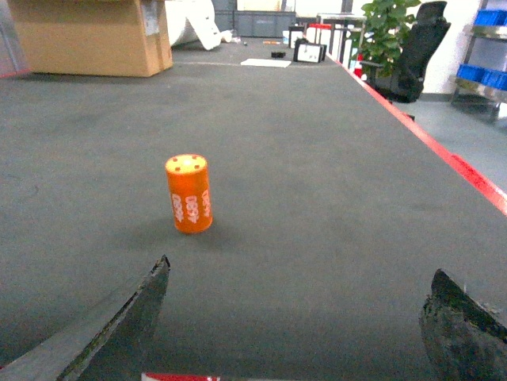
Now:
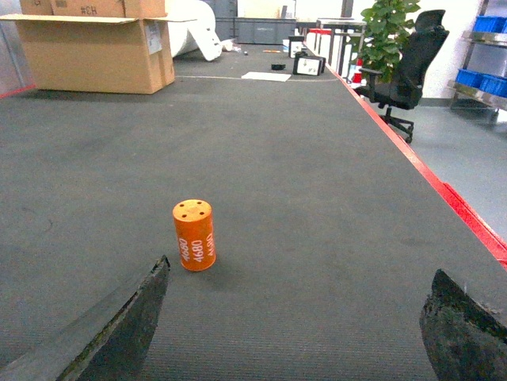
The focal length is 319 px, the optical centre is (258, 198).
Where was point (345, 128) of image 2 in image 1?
[348, 107]
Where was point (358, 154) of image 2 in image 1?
[362, 129]
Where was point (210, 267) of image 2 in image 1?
[206, 229]
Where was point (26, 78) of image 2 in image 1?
[20, 61]
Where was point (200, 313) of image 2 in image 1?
[195, 273]
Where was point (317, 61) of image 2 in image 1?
[317, 48]
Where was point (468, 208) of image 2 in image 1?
[480, 176]
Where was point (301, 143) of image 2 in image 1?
[302, 119]
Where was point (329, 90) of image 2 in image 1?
[331, 75]
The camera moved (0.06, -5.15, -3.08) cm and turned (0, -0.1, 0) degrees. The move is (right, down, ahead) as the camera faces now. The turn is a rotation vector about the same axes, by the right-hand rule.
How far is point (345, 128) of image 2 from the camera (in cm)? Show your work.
In image 1: (348, 107)
Lens distortion: small
Without the rotation = (348, 107) rotated by (0, 0.1, 0) degrees = (349, 107)
Disparity in y = 107 - 128 = -21 px
Pixels from centre = 107 - 198 = -91 px
Depth = (focal length * move down - pixels from centre * move ahead) / disparity = (319 * (-5.15) - (-91) * (-3.08)) / (-21) = (-1642.85 - 280.28) / (-21) = -1923.13 / (-21) = 91.6 cm
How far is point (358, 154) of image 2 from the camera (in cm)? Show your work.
In image 1: (362, 129)
Lens distortion: small
Without the rotation = (362, 129) rotated by (0, 0.1, 0) degrees = (363, 129)
Disparity in y = 129 - 154 = -25 px
Pixels from centre = 129 - 198 = -69 px
Depth = (focal length * move down - pixels from centre * move ahead) / disparity = (319 * (-5.15) - (-69) * (-3.08)) / (-25) = (-1642.85 - 212.52) / (-25) = -1855.37 / (-25) = 74.2 cm
